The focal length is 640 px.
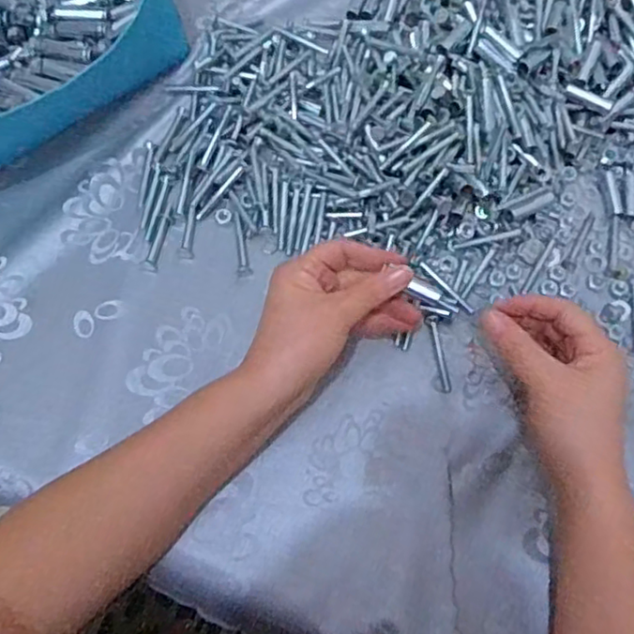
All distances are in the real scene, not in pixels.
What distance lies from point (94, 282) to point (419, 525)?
0.286 metres

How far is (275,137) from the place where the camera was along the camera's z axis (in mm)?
509

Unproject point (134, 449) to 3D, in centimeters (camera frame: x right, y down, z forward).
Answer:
(-10.5, 7.7, 36.9)

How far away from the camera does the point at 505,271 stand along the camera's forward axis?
490 mm

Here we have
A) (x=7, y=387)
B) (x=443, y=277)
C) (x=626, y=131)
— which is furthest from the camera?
(x=626, y=131)

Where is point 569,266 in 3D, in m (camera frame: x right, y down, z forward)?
(0.196, -0.039, 0.495)

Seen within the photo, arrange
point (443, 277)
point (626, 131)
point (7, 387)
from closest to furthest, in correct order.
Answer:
point (7, 387), point (443, 277), point (626, 131)

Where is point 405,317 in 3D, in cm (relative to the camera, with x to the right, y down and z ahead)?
(5.9, 0.0, 42.4)

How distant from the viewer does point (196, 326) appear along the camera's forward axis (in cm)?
46.2

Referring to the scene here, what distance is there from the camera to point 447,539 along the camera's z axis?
415mm

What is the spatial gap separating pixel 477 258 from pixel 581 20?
0.226 metres

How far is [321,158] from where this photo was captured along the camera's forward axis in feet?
1.662

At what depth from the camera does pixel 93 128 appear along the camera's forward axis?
1.700 feet

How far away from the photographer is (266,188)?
19.51 inches

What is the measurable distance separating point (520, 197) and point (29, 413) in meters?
0.393

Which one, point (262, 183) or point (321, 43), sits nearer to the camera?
point (262, 183)

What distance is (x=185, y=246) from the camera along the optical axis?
0.484 meters

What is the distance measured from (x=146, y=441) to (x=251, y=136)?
10.14 inches

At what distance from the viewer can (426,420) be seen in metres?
0.443

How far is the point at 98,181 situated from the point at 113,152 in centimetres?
2.8

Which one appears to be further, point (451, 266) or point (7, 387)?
point (451, 266)

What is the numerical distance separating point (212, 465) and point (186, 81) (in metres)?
0.327
